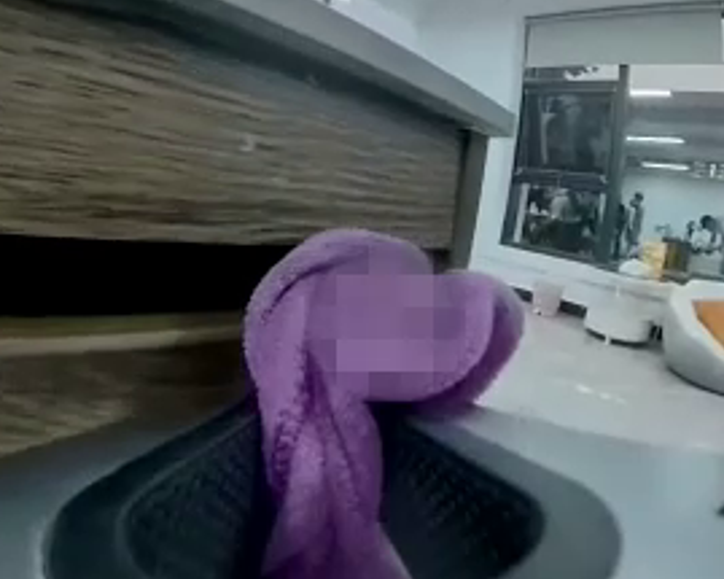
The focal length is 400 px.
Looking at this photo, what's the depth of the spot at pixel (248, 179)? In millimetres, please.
That's 93 mm.
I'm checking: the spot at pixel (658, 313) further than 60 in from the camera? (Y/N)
Y.
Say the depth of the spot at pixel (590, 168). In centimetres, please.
Roughly 327 cm from the viewpoint.
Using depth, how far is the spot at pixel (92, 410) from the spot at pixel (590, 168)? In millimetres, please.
Around 3941 mm, point to point.
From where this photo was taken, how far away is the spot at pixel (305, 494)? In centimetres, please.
Roughly 9 cm.
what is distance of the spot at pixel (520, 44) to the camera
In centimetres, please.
Around 322 cm.
